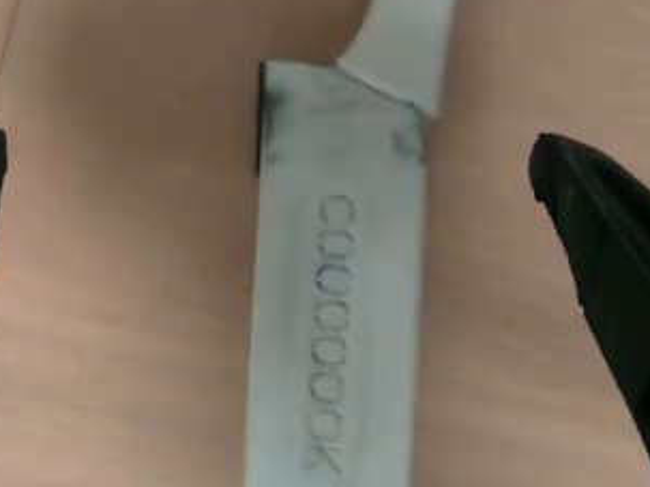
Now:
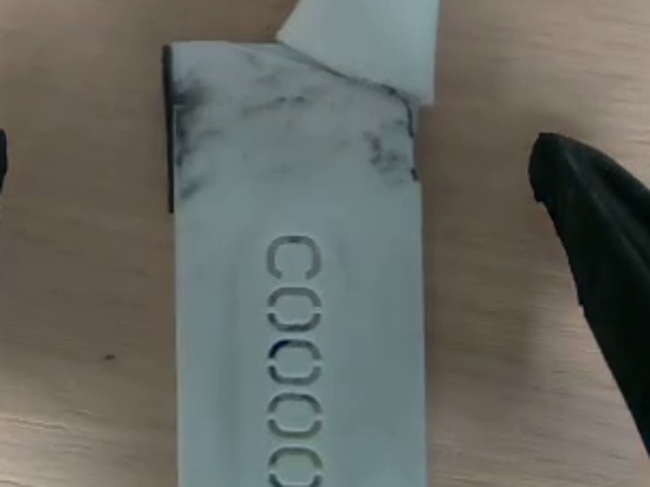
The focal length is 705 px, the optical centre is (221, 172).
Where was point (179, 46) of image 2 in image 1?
[270, 63]
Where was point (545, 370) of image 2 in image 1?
[505, 304]
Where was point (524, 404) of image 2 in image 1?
[488, 326]
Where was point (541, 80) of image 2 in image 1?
[517, 107]
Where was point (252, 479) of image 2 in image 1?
[299, 350]
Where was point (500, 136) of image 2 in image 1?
[485, 143]
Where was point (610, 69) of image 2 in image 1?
[566, 104]
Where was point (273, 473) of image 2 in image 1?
[314, 347]
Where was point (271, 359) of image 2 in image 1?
[318, 272]
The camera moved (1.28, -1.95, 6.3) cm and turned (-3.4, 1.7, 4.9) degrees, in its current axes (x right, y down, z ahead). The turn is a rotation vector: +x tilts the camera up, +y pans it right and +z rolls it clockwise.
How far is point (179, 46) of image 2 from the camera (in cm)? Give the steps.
Match in image 1: (270, 63)
Lens distortion: small
With the camera's turn undone = (270, 63) rotated by (3.4, -1.7, -4.9) degrees = (238, 17)
Disparity in x = 238 − 179 = 59 px
Pixels from centre = 238 − 221 = 17 px
Depth = (focal length × move right − pixels from centre × move ahead) / disparity = (705 × 1.28 − 17 × 6.3) / 59 = (902.4 − 107.1) / 59 = 795.3 / 59 = 13.5 cm
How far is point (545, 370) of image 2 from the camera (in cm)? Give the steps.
Match in image 1: (505, 304)
Lens distortion: small
With the camera's turn undone = (505, 304) rotated by (3.4, -1.7, -4.9) degrees = (487, 237)
Disparity in y = 237 − 370 = -133 px
Pixels from centre = 237 − 172 = 65 px
Depth = (focal length × move down − pixels from centre × move ahead) / disparity = (705 × (-1.95) − 65 × 6.3) / (-133) = (-1374.75 − 409.5) / (-133) = -1784.25 / (-133) = 13.4 cm
